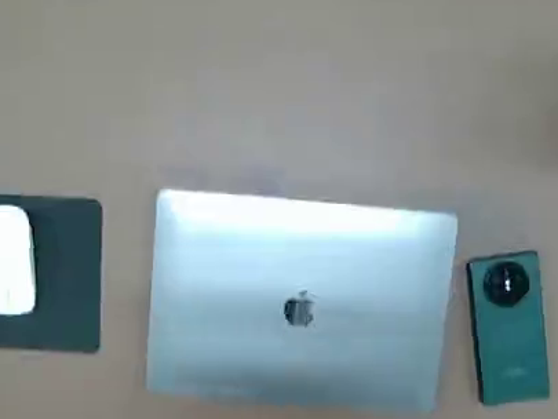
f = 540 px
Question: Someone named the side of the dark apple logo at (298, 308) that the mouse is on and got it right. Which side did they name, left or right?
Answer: Left

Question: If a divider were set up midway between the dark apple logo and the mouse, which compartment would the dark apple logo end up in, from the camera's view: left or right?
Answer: Right

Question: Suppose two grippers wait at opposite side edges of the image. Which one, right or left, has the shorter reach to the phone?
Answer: Right

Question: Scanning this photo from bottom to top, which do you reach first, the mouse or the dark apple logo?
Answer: The dark apple logo

